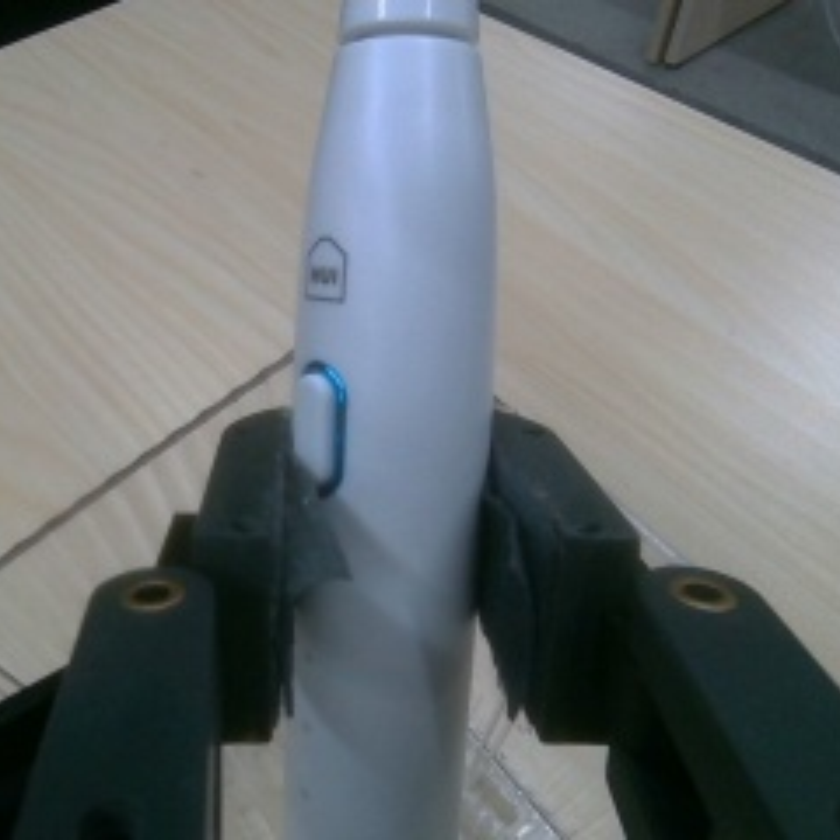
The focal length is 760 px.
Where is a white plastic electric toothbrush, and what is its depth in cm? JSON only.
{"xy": [390, 425], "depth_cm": 8.5}
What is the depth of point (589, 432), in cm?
25.4
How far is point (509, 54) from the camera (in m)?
0.398
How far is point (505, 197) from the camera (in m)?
0.329
